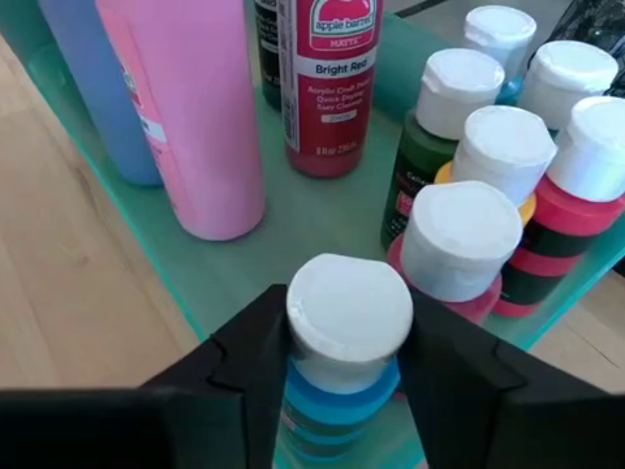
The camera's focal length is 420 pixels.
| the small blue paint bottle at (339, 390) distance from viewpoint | 0.097m. |
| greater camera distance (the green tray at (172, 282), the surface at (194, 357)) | The green tray at (172, 282). |
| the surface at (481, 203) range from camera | 0.107m. |
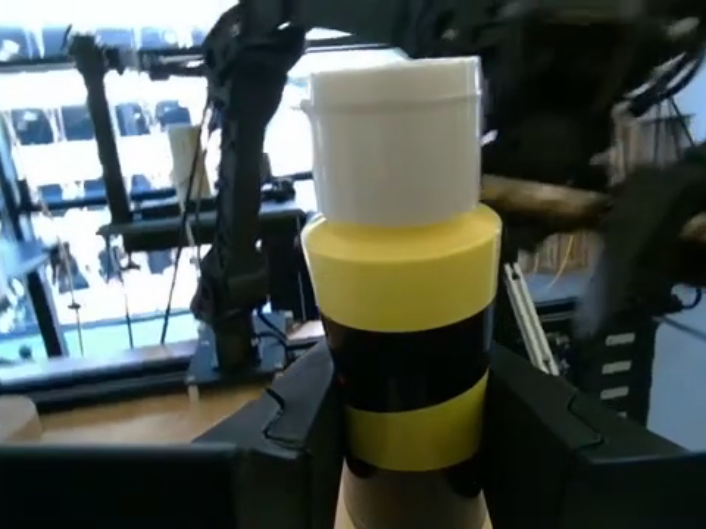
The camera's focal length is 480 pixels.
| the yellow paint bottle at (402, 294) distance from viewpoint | 0.069m. |
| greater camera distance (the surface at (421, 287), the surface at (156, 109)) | The surface at (156, 109). |
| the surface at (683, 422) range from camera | 1.732m. |
